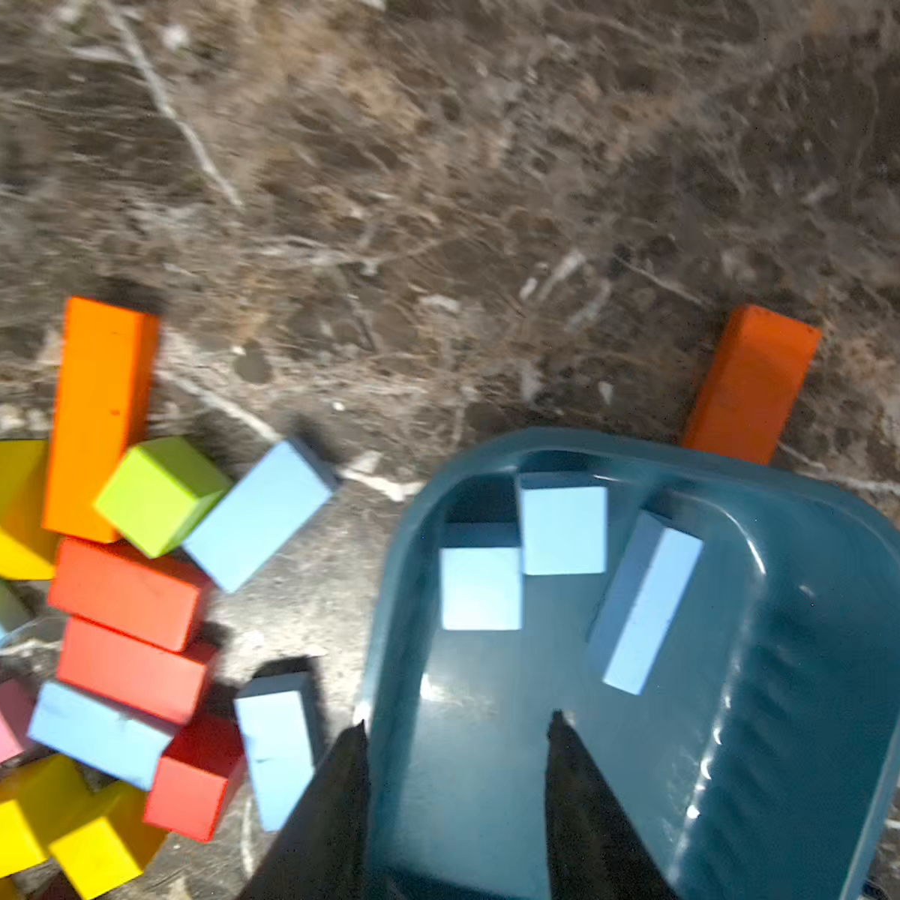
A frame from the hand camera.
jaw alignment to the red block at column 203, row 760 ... left: 0.10 m and down: 0.11 m
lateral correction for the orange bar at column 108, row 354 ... left
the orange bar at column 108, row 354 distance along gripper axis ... 0.13 m
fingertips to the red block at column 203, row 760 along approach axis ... 0.07 m
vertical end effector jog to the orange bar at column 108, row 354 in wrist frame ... up: 0.04 m
